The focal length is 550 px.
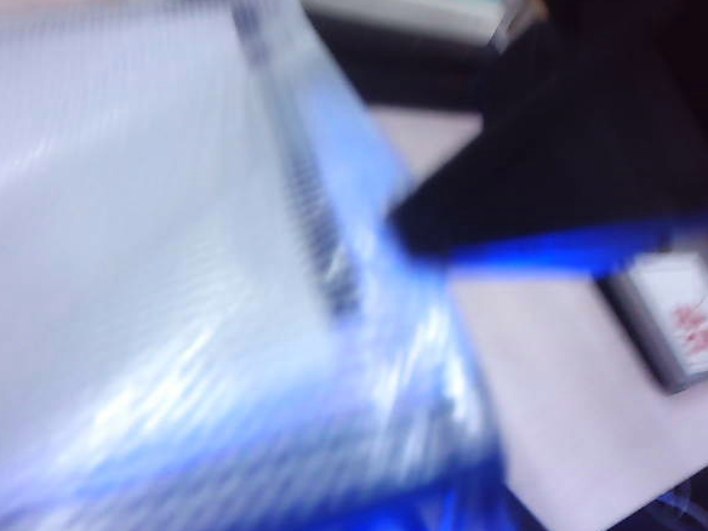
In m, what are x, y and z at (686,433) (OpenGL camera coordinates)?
(0.218, -0.110, -0.361)

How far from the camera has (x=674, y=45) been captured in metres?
0.103

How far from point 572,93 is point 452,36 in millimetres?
371

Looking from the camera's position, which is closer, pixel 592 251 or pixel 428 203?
pixel 428 203

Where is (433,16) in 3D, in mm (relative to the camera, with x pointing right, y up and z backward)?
(59, 186, -417)

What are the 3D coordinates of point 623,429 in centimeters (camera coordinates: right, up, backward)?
(16.6, -10.1, -33.9)

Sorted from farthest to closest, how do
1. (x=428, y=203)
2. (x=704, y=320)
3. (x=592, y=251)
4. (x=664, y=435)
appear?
(x=704, y=320) → (x=664, y=435) → (x=592, y=251) → (x=428, y=203)

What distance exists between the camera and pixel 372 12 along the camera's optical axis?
39.1 cm

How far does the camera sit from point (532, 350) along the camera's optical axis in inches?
13.62

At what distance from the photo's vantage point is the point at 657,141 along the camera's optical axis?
9.9 centimetres

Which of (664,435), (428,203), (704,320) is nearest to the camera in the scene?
(428,203)

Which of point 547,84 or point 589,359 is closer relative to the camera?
point 547,84

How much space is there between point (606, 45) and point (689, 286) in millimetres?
385

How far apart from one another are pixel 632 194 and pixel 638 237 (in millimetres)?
15

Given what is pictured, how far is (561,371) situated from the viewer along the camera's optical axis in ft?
1.137

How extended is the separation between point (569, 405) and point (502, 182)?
28.3 centimetres

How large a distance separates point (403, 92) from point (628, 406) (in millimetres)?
273

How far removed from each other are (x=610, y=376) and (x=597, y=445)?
0.058 metres

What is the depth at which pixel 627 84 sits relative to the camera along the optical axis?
0.101 metres

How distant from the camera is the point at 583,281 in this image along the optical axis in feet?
1.341

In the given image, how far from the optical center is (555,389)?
0.335 m

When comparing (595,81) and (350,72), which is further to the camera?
(350,72)

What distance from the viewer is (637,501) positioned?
311mm
